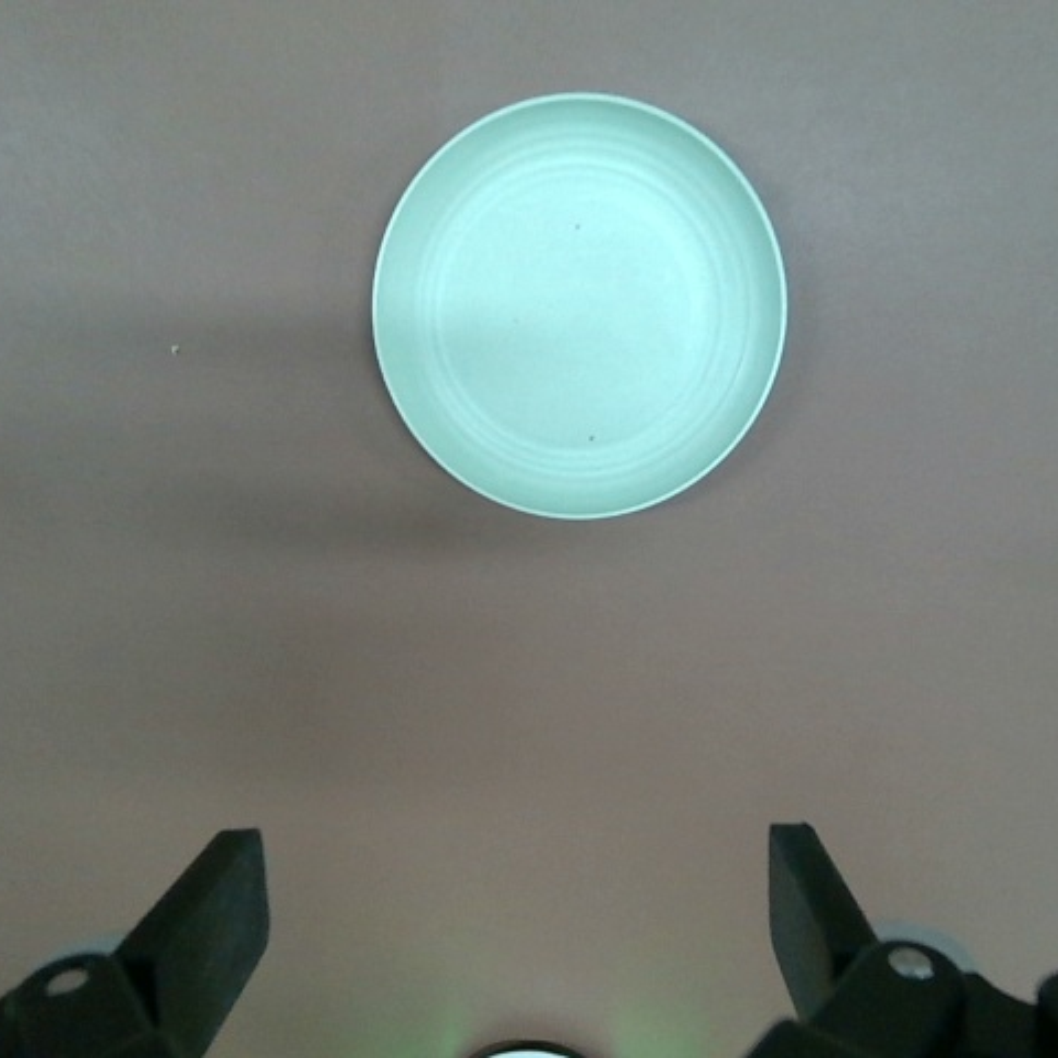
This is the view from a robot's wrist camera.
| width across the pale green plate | 9 inches |
